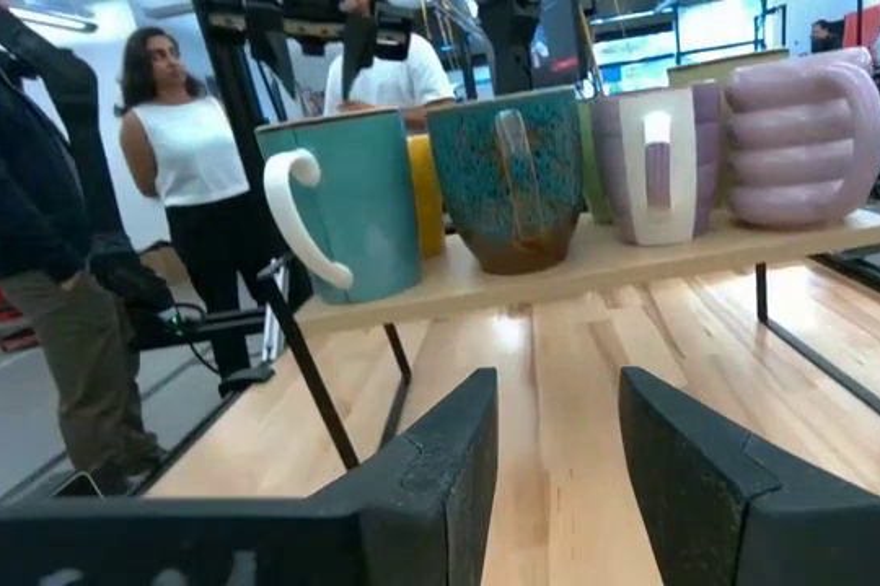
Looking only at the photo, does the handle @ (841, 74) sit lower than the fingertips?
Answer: No
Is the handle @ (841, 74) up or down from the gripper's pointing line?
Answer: Up
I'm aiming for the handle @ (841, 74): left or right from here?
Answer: Right
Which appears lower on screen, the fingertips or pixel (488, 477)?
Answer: Pixel (488, 477)
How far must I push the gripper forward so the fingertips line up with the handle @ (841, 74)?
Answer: 23.1 centimeters
